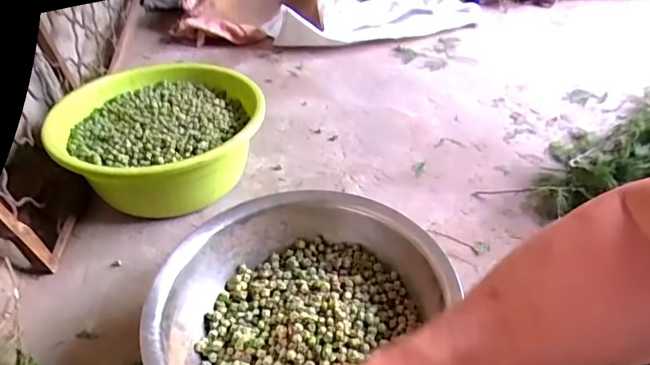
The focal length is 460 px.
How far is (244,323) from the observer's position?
0.748m

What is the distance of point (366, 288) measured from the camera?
0.765 m

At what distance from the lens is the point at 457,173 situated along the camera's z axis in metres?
1.087

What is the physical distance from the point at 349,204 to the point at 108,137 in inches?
20.75

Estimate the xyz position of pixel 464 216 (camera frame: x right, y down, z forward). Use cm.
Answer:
(29.5, 7.1, 98.0)

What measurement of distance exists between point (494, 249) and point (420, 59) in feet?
2.899

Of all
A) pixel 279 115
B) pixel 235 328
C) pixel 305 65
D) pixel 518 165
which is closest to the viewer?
pixel 235 328

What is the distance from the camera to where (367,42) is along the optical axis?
1.772m

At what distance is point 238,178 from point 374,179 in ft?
1.024

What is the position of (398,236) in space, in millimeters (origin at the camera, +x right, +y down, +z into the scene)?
(124, 91, 782)

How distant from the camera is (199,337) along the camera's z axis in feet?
2.409

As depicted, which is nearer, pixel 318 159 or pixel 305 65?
pixel 318 159

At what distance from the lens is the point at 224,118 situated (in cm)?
100.9

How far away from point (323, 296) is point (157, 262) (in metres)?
0.355

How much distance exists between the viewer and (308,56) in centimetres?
153.8

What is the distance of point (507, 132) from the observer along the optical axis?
3.947 feet

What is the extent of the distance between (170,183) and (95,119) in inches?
11.00

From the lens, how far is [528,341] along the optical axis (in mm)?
249

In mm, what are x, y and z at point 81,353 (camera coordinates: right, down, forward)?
(-400, 281, 763)

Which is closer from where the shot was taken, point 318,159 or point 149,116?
point 149,116

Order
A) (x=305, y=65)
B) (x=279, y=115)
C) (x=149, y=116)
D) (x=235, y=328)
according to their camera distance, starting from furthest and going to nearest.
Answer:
(x=305, y=65) → (x=279, y=115) → (x=149, y=116) → (x=235, y=328)

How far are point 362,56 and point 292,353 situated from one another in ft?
3.948

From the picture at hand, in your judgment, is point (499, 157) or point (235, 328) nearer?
point (235, 328)
